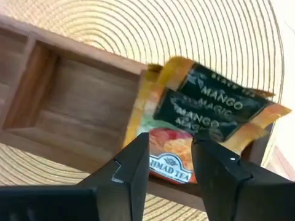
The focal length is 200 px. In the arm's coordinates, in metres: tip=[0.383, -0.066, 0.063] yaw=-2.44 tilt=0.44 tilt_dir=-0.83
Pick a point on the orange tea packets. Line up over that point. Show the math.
Orange tea packets: pixel (211, 105)
Where the gripper would land: (173, 142)
Offset right in the image ≈ 0.019 m
Offset up in the image ≈ 0.021 m
Image right, in the arm's axes = (cos(yaw), sin(yaw)) = (cos(-2.44), sin(-2.44)) = (-0.764, -0.645)
Image up, in the arm's axes = (-sin(yaw), cos(yaw)) = (0.645, -0.764)
Move = offset right * image right + offset up * image up = 0.019 * (-0.764, -0.645) + 0.021 * (0.645, -0.764) = (-0.001, -0.028) m
Target = tip + move = (0.383, -0.066) + (-0.001, -0.028) = (0.382, -0.094) m
Length of the move = sqrt((-0.001)^2 + (-0.028)^2) = 0.028 m
Lined up already (within 0.02 m)? 0.028 >= 0.02, so no
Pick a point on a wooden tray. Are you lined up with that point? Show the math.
Wooden tray: pixel (76, 92)
Where the gripper would land: (173, 142)
Offset right in the image ≈ -0.085 m
Offset up in the image ≈ 0.040 m
Image right, in the arm's axes = (cos(yaw), sin(yaw)) = (cos(-2.44), sin(-2.44)) = (-0.764, -0.645)
Image up, in the arm's axes = (-sin(yaw), cos(yaw)) = (0.645, -0.764)
Move = offset right * image right + offset up * image up = -0.085 * (-0.764, -0.645) + 0.040 * (0.645, -0.764) = (0.091, 0.024) m
Target = tip + move = (0.383, -0.066) + (0.091, 0.024) = (0.474, -0.042) m
Length of the move = sqrt(0.091^2 + 0.024^2) = 0.094 m
Lined up (within 0.02 m)? 0.094 >= 0.02, so no
